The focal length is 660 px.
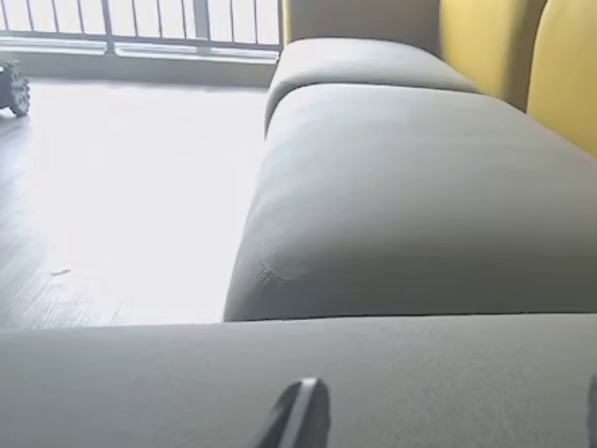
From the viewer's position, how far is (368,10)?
9.254 ft

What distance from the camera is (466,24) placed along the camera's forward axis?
2.246 m

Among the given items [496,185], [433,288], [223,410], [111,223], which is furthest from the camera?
[111,223]

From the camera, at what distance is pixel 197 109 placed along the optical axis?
10.531ft

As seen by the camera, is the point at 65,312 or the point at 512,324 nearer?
the point at 512,324

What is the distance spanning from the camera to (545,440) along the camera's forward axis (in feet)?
0.984

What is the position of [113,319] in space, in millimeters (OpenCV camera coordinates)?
(-339, 183, 1330)

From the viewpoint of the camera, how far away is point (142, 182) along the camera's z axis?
2.155 meters

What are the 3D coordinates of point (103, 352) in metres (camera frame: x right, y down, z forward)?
(-0.119, 0.081, 0.436)

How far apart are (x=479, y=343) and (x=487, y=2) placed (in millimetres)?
1810

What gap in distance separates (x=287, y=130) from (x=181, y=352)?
0.798 m

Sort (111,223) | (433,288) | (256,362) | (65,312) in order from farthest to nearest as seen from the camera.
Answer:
1. (111,223)
2. (65,312)
3. (433,288)
4. (256,362)

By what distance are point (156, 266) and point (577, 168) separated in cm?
96.9

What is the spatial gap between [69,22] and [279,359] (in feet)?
13.048

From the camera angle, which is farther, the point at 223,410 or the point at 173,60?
the point at 173,60

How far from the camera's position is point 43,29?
4.064 meters

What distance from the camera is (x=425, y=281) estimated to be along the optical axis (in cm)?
62.8

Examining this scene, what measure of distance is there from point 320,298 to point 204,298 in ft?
2.627

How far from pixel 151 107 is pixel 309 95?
1.890m

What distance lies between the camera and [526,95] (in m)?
1.721

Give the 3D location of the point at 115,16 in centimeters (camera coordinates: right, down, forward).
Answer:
(-93.8, -108.0, 404.0)

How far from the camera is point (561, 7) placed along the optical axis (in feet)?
4.702

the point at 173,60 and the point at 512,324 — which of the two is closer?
the point at 512,324
